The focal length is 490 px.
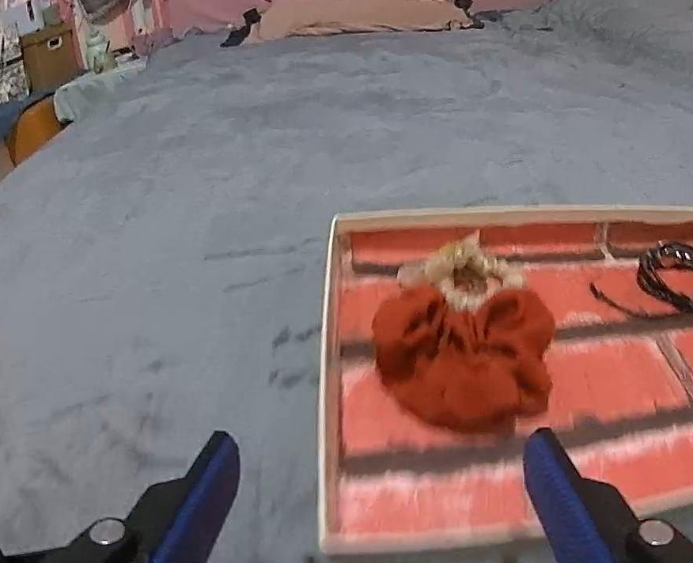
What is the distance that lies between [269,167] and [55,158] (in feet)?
1.385

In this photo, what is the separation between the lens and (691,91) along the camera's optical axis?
70.2 cm

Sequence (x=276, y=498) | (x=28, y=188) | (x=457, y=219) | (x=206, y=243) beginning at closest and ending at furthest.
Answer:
1. (x=276, y=498)
2. (x=457, y=219)
3. (x=206, y=243)
4. (x=28, y=188)

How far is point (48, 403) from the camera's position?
0.265 m

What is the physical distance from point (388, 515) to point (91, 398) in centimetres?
19.4

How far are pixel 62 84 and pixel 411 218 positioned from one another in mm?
1965

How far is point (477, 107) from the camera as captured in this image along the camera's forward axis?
0.638 m

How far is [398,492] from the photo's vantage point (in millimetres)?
205

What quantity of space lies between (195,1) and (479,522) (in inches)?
74.40

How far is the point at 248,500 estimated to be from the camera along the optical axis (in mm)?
208

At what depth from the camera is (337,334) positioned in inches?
11.07

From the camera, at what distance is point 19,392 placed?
27.2 centimetres

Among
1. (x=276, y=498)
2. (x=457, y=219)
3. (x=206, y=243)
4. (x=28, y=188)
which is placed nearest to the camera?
(x=276, y=498)

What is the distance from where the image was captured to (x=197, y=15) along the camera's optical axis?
157.1cm

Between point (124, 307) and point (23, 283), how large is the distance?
14.4 cm

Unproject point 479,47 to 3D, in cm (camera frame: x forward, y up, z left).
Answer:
(102.1, 55.5, -30.3)

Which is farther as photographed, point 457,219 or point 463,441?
point 457,219

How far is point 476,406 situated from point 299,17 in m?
1.515

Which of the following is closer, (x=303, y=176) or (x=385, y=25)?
(x=303, y=176)

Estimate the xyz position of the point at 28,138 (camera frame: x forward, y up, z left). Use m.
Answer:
(1.475, 0.538, 1.184)

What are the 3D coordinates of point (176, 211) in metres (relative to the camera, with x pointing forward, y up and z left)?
(0.456, 0.069, 0.168)

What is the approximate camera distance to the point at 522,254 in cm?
34.8
